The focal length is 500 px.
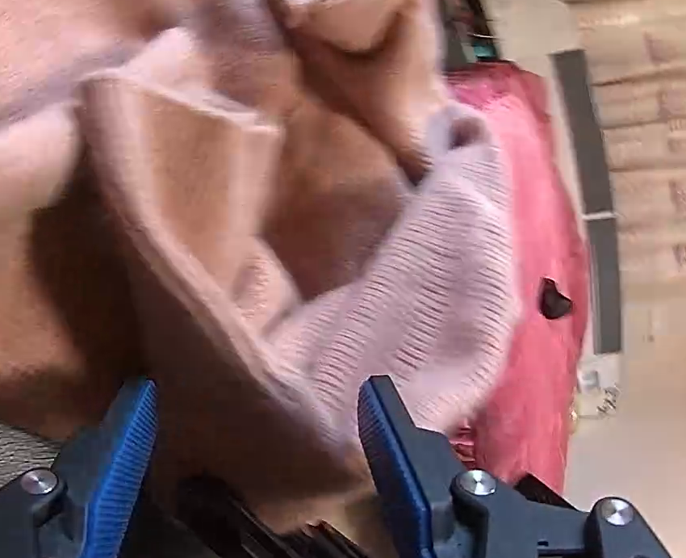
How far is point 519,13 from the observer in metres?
2.278

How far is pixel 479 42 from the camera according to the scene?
2.337m

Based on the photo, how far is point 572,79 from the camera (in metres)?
2.388

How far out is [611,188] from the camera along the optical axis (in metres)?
2.571

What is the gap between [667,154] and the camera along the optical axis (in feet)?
7.740

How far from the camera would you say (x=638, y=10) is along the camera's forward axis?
2.121m
